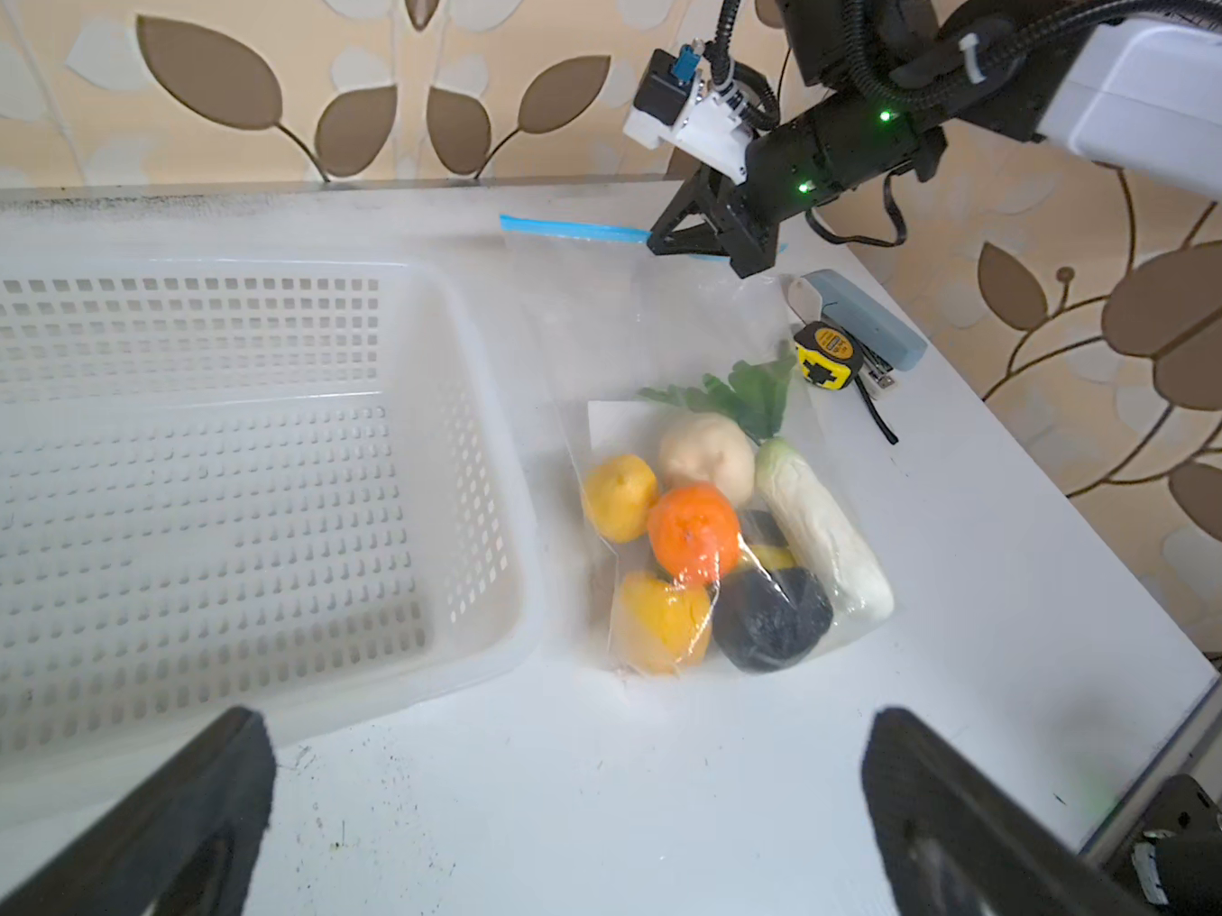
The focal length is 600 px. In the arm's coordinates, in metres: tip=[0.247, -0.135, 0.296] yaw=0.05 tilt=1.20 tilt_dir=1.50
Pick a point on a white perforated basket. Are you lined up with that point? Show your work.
White perforated basket: at (94, 499)
Where the gripper would land if lowered straight down: (391, 895)
Offset right in the image ≈ -0.206 m
Offset up in the image ≈ 0.172 m
Image right, in the arm's axes = (cos(yaw), sin(yaw)) = (cos(0.05), sin(0.05)) = (0.999, 0.050)
Image up, in the arm's axes = (-sin(yaw), cos(yaw)) = (-0.050, 0.999)
Move = offset right × image right + offset up × image up = -0.206 × (0.999, 0.050) + 0.172 × (-0.050, 0.999) = (-0.214, 0.162) m
Target = tip + move = (0.247, -0.135) + (-0.214, 0.162) = (0.033, 0.027) m
Length of the move = √((-0.214)² + 0.162²) = 0.268 m
Lined up (within 0.02 m)? 0.268 ≥ 0.02, so no
